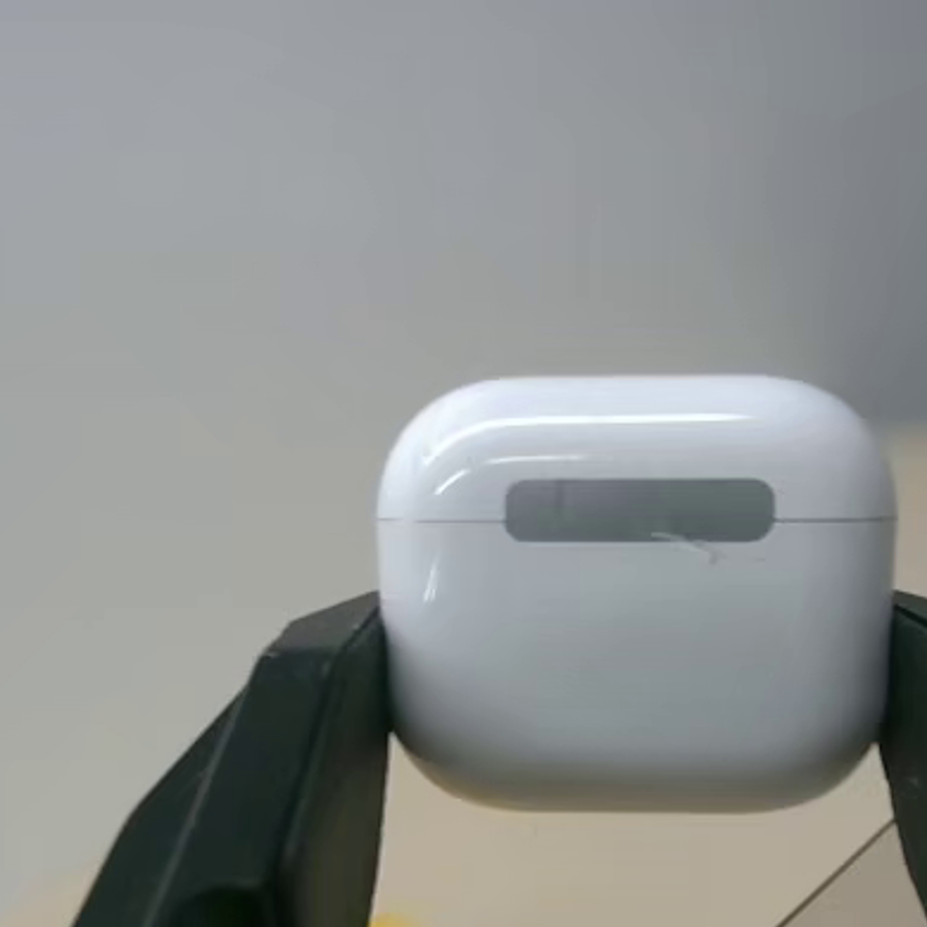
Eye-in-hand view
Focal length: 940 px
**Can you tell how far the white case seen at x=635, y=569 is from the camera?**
About 8.4 cm.

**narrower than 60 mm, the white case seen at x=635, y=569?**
Yes.

